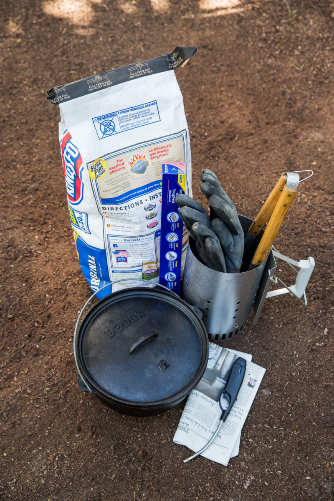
Is the breadth of the black handled lighter smaller than 7 cm? Write 1 for yes and 0 for no.
1
Planning a pinch grasp: is the blue product box narrower than the 2.7 cm finger gap? Write 1 for yes and 0 for no.
0
Give me the width of the wooden handled tongs, please.
6 cm.
I'd like to know the width of the newspaper.
15 cm.
Estimate how far from the lens the newspaper is.
124 cm.
